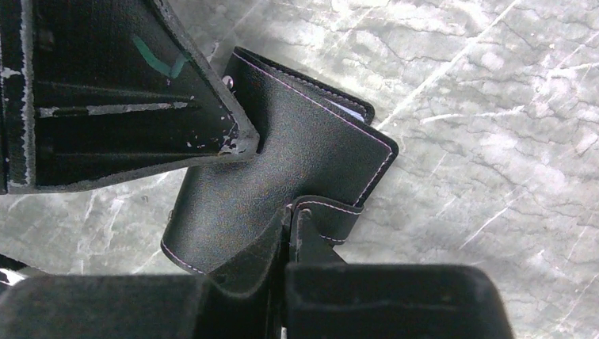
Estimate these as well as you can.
pixel column 216, row 39 depth (from camera): 15.9 cm
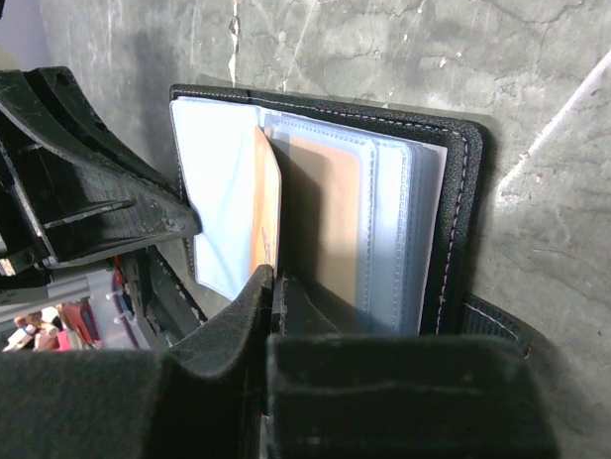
pixel column 505, row 138 depth (from camera): 9.0 cm
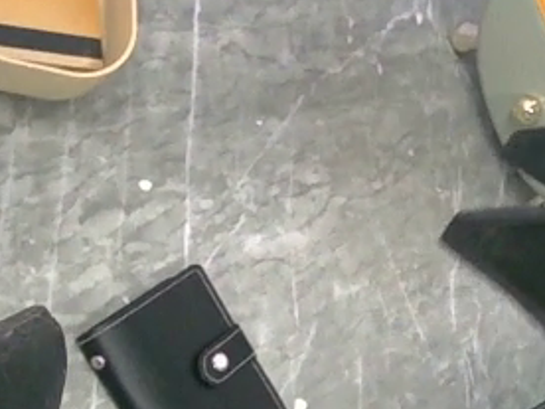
pixel column 391, row 257 depth (from camera): 59.2 cm
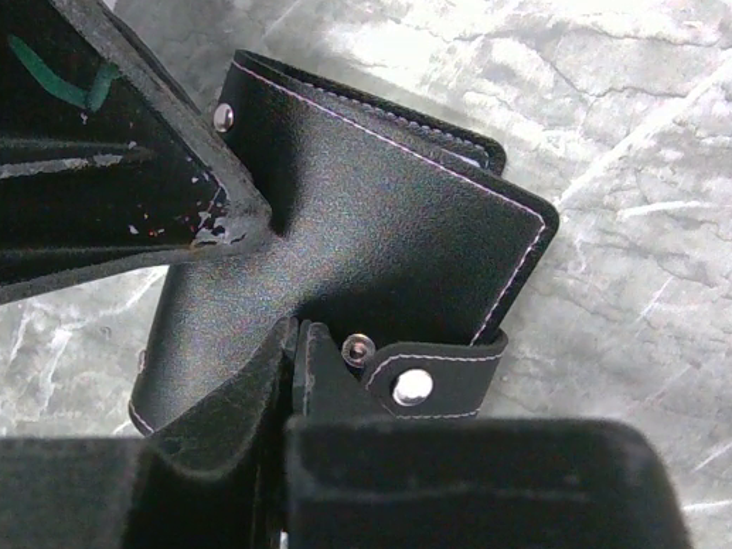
pixel column 483, row 106 depth (from camera): 14.7 cm
